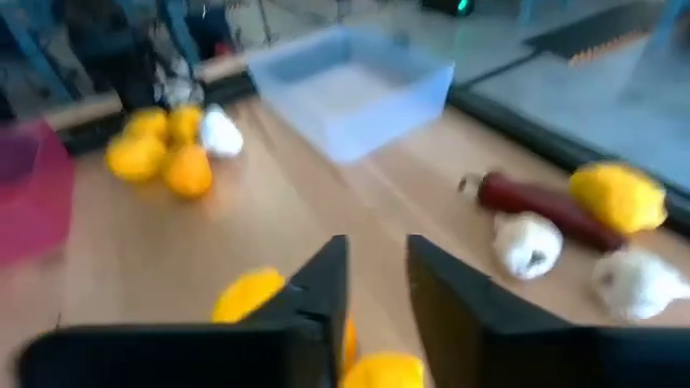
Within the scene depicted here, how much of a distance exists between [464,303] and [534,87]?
259.1 centimetres

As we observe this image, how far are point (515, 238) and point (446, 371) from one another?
21.7 cm

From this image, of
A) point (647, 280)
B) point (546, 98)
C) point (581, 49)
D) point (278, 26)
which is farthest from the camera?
point (278, 26)

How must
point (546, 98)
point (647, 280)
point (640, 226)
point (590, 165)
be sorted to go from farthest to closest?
point (546, 98)
point (590, 165)
point (640, 226)
point (647, 280)

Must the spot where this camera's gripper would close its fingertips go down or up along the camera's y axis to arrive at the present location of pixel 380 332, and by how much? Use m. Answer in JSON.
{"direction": "down", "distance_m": 0.085}

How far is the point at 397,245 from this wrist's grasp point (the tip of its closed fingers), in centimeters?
21.3

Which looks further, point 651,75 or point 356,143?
point 651,75

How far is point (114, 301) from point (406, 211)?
0.28m

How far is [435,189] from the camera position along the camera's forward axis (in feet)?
1.19

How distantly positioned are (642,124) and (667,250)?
2096mm

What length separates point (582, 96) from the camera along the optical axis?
6.916 ft

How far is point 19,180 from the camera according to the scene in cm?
46.7

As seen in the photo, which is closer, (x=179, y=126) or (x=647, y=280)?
(x=647, y=280)

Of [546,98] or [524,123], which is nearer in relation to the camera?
[524,123]

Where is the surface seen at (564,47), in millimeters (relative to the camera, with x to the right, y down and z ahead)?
(1664, -1090, 2620)

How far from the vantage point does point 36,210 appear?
338mm

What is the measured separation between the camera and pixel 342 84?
1.847 ft

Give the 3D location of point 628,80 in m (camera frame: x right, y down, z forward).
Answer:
(1.788, -0.706, 2.184)

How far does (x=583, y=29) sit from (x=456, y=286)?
3.62 metres

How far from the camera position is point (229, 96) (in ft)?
1.83

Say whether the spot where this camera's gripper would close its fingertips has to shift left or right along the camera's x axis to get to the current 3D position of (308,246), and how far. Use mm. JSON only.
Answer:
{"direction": "left", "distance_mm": 43}

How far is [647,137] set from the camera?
69.45 inches

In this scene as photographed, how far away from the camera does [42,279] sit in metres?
0.34

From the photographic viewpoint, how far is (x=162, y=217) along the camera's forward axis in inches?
15.04

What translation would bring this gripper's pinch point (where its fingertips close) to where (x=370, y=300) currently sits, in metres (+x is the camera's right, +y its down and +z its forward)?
(0.011, 0.067, 0.171)

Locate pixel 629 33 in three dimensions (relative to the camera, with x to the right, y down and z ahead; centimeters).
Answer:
(219.7, -122.1, 267.5)

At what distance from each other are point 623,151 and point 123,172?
2.10 m
